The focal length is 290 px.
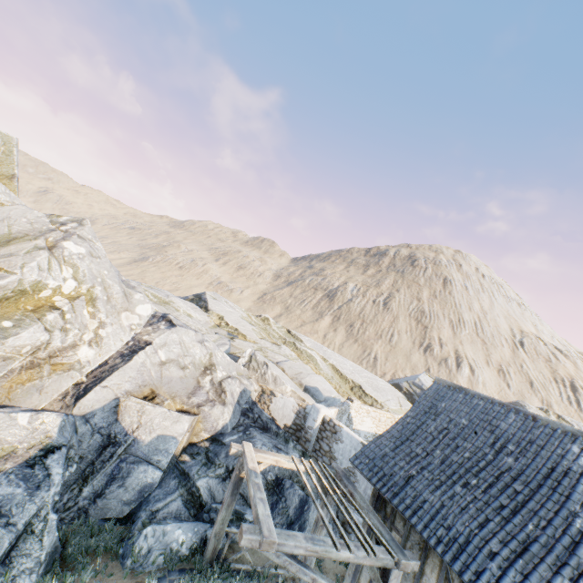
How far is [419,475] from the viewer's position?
701 cm

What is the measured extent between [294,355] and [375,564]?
58.2 feet

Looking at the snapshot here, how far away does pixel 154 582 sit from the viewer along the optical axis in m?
6.42

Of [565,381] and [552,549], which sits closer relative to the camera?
[552,549]

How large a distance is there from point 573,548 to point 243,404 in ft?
35.5

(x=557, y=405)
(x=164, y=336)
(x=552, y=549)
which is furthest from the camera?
(x=557, y=405)

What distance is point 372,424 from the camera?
19.5 metres

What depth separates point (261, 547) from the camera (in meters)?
4.73

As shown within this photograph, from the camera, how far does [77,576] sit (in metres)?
6.12

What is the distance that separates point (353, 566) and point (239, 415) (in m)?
6.48

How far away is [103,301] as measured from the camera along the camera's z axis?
10.7m

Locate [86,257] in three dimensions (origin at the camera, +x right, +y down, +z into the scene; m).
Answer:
(-7.86, -1.31, 11.15)

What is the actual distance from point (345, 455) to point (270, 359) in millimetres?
9631

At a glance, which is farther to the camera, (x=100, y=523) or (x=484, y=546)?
(x=100, y=523)

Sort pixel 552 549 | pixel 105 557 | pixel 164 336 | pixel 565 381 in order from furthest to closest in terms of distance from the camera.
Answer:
pixel 565 381 > pixel 164 336 > pixel 105 557 > pixel 552 549

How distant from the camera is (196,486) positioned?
905 centimetres

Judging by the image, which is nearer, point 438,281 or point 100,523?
point 100,523

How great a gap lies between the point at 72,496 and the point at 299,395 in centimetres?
1003

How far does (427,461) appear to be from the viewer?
7320mm

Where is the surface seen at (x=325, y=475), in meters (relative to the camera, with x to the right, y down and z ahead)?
(0.90, 4.84, 7.69)

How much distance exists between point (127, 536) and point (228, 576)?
8.78ft

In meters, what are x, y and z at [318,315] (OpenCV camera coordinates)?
(6.32, 5.68, 68.56)

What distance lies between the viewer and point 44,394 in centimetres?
858
